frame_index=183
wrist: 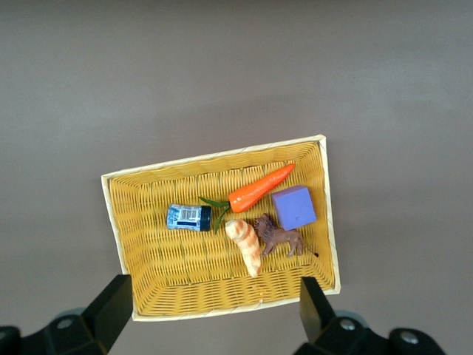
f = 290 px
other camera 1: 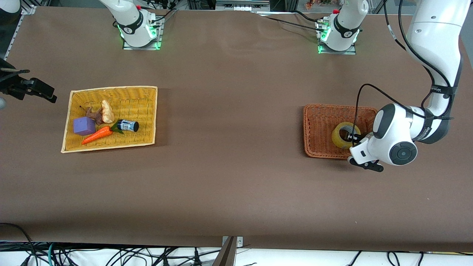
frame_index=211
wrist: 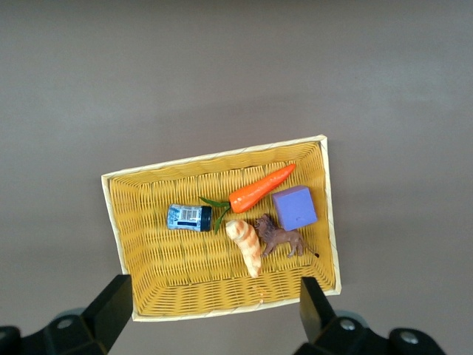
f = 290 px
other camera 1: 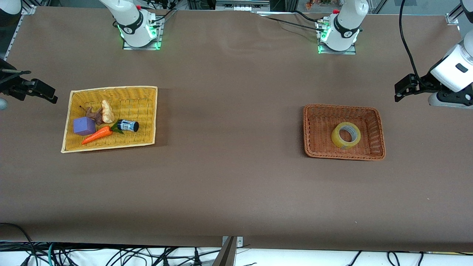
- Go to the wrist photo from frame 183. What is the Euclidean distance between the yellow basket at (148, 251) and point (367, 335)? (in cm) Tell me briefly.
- A straight line from the yellow basket at (148, 251) to point (367, 335) would be 52.0 centimetres long.
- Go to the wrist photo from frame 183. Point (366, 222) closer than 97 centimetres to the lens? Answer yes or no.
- Yes.
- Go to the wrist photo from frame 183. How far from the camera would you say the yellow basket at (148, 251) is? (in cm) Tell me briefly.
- Relative to the camera, the yellow basket at (148, 251) sits at a depth of 56.3 centimetres.
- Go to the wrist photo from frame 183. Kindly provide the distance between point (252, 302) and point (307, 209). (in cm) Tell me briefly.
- The estimated distance from point (307, 209) to point (252, 302) is 20.0 centimetres.
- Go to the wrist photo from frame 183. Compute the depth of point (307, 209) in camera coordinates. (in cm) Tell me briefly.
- The estimated depth of point (307, 209) from the camera is 49.8 centimetres.
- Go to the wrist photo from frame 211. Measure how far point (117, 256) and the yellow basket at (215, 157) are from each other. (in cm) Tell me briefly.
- distance from point (117, 256) to the yellow basket at (215, 157) is roughly 29.2 centimetres
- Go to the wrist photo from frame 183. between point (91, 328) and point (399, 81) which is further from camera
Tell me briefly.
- Of the pair point (91, 328) and point (399, 81), the one farther out is point (399, 81).
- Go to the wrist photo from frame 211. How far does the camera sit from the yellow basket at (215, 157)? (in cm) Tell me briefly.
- From the lens, the yellow basket at (215, 157) is about 46.8 centimetres away.
